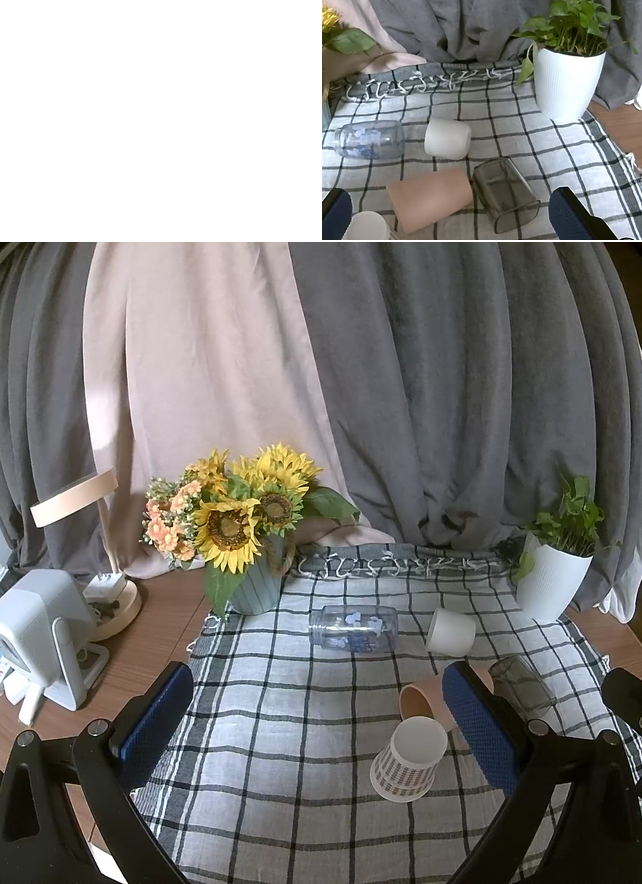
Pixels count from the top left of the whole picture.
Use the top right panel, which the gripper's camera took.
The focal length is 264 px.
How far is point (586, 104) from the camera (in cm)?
46.8
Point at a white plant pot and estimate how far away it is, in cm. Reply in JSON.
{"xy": [566, 85], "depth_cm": 42.2}
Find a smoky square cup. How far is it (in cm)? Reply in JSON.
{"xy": [503, 193], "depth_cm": 32.4}
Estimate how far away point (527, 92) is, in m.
0.567
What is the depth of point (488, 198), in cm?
32.9
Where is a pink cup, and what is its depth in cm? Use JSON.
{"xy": [431, 198], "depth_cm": 32.4}
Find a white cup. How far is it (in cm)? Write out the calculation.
Position in the image: (448, 139)
Edges: (424, 135), (470, 143)
Apparent span = sqrt((470 - 424)**2 + (143 - 135)**2) = 47 px
Real span ~ 7.2 cm
Depth = focal length * real span / apparent span = 264 * 7.2 / 47 = 40.4 cm
